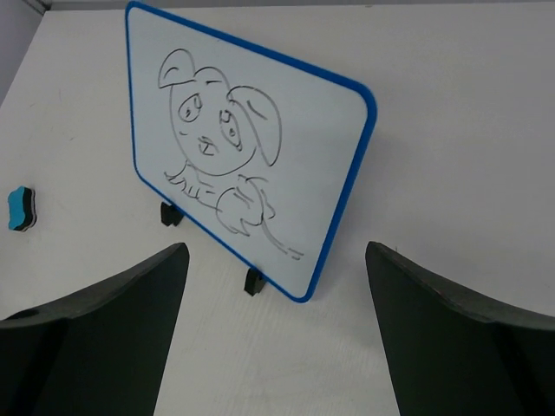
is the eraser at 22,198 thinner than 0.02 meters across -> nope
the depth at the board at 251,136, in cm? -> 29.5 centimeters
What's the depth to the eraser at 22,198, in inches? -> 21.5 inches
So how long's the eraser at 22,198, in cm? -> 7.4 centimeters
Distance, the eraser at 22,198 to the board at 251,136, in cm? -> 47.1 centimeters
